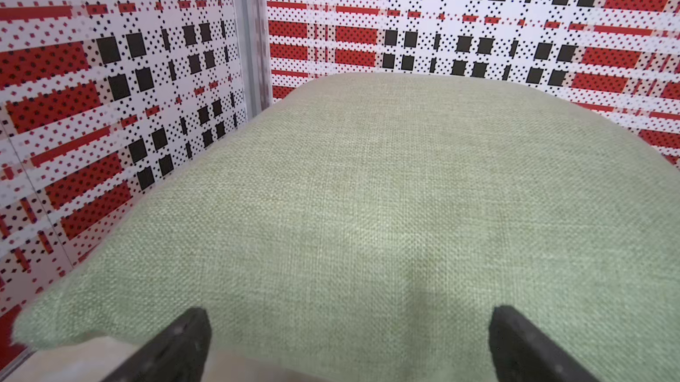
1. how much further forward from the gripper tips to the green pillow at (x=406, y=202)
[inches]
Approximately 2.9 in.
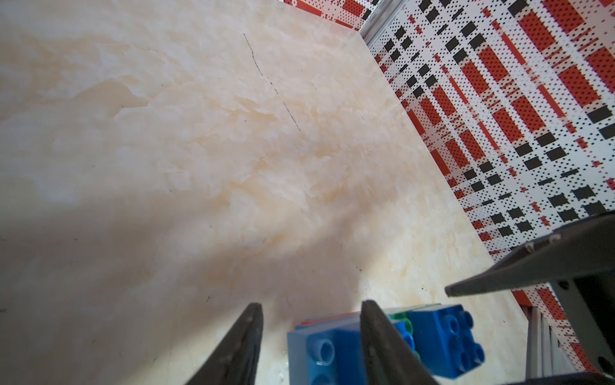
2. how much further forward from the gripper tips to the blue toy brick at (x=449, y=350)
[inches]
Approximately 0.3 in.
